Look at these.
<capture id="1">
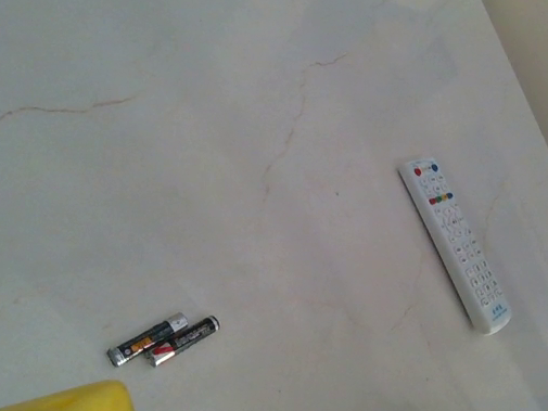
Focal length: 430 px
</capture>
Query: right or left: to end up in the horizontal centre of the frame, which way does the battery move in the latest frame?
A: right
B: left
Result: A
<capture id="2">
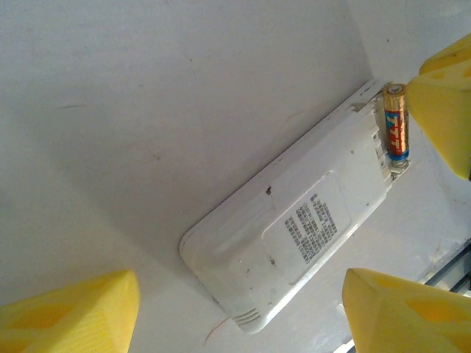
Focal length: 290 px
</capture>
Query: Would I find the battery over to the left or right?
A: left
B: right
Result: B
